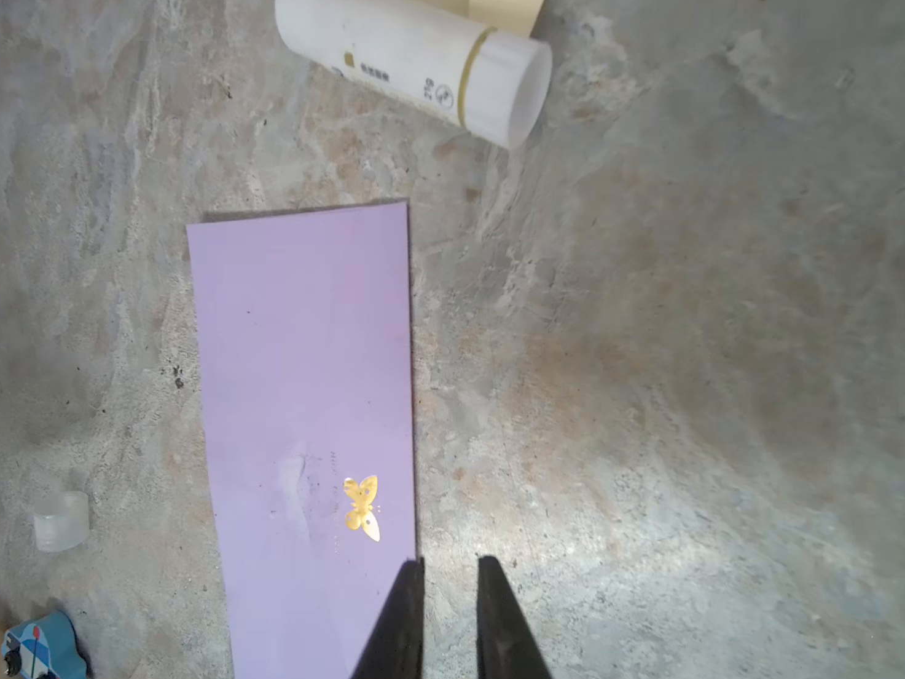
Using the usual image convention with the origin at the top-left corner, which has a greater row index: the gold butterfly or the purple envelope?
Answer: the gold butterfly
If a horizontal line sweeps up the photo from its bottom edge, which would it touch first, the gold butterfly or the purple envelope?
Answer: the gold butterfly
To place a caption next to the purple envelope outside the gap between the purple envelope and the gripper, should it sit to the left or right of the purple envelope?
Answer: left
